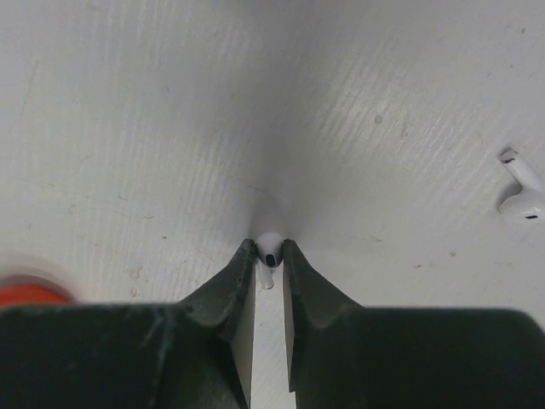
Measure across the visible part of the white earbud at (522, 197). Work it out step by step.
True size ~ 2.7 cm
Endpoints: (522, 157), (522, 221)
Size in the image = 221 - 157 = 64 px
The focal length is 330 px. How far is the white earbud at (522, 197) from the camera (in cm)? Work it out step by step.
Distance from the camera = focal length * true size / size in the image = 330 * 2.7 / 64 = 13.9 cm
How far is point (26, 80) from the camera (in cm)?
12.2
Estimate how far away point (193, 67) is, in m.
0.12
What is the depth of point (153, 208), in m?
0.15
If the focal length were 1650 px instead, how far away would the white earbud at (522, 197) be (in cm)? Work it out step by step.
Distance from the camera = focal length * true size / size in the image = 1650 * 2.7 / 64 = 69.6 cm
